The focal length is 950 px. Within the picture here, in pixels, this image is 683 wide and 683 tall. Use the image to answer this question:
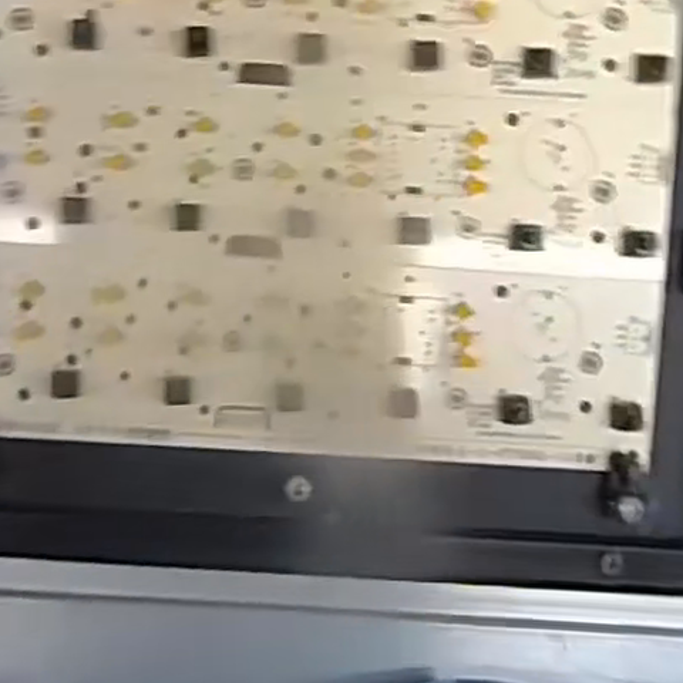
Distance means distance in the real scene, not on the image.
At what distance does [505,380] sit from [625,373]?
1.45 inches

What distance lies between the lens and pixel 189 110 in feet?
0.924

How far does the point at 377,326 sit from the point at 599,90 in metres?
0.100

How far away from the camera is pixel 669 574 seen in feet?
0.998

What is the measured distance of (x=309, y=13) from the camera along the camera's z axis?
0.926 ft

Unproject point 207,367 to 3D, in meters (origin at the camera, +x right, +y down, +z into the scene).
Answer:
(-0.042, 0.008, 0.292)

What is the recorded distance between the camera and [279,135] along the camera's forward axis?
28.6 cm

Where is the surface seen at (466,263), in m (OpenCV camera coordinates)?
(0.038, -0.024, 0.295)

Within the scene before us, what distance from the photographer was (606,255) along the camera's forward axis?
0.299m

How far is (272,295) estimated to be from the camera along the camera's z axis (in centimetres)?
29.2

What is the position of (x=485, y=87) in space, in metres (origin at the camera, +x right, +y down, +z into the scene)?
(0.044, -0.078, 0.290)

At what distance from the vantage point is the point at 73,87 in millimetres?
276

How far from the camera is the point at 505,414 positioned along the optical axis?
303 millimetres

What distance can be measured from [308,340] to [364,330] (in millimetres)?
18

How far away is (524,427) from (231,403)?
0.091 m

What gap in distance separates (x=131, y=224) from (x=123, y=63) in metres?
0.049

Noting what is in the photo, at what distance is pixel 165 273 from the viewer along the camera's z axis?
0.941ft

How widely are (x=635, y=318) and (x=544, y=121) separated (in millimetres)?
67
